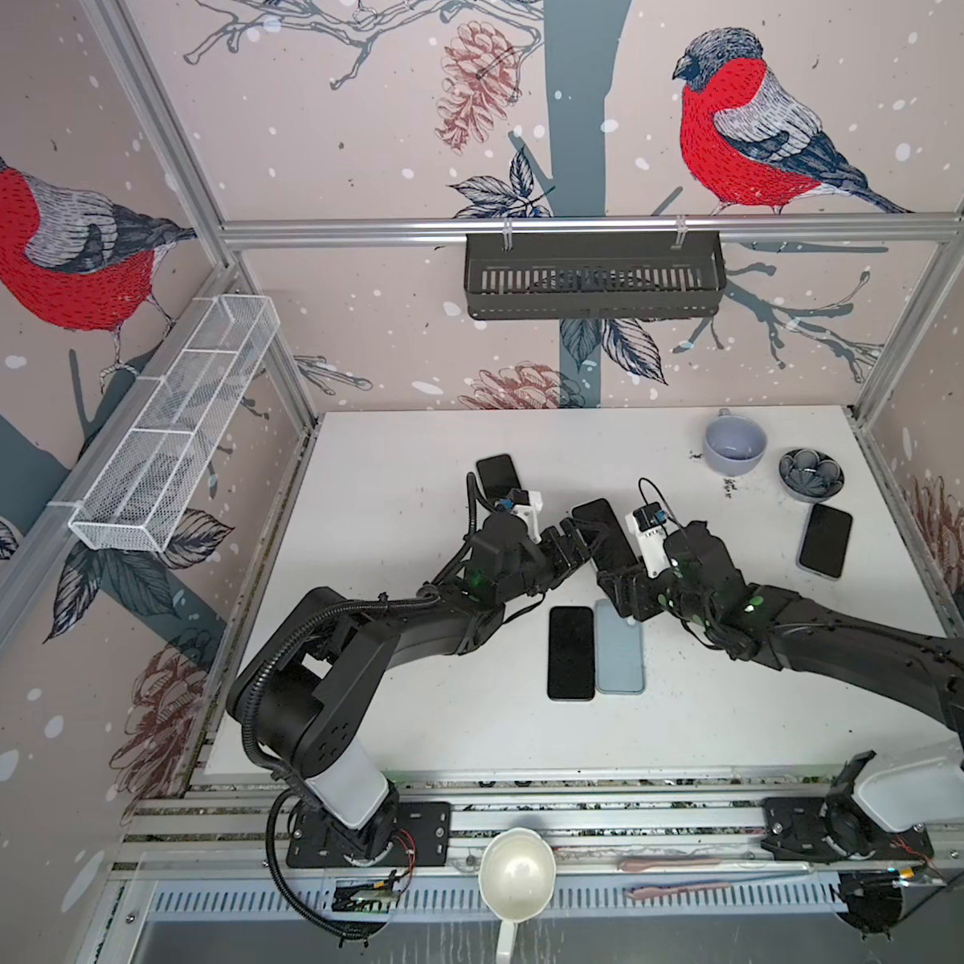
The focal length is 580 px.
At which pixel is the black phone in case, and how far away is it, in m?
(572, 660), 0.886 m
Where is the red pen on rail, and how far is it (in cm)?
(647, 892), 68.7 cm
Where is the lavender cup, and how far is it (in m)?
(733, 446), 1.153 m
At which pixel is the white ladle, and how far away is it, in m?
(518, 868), 0.713 m
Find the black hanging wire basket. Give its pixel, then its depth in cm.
(530, 276), 110.4 cm
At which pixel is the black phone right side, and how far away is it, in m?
(828, 529), 1.075 m
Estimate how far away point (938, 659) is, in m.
0.483
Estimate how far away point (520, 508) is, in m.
0.853
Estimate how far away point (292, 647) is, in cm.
48.8
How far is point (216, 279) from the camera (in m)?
0.964
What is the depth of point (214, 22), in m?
0.767
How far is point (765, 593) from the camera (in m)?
0.653
